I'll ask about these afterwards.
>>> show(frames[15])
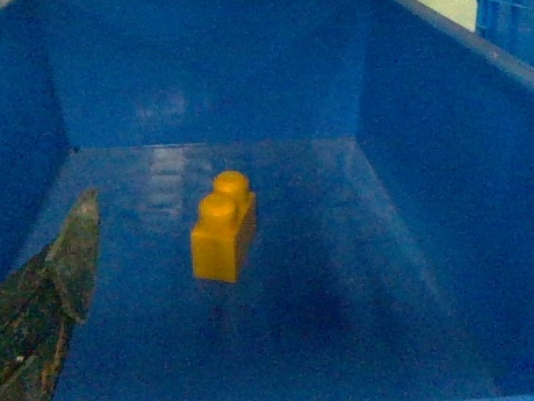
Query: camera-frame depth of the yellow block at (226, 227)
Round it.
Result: around 38 centimeters
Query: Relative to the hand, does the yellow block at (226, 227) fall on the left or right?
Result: left
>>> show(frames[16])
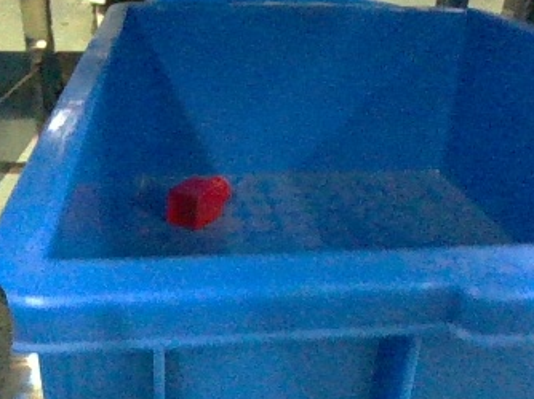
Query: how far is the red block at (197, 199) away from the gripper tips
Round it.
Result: around 44 centimeters
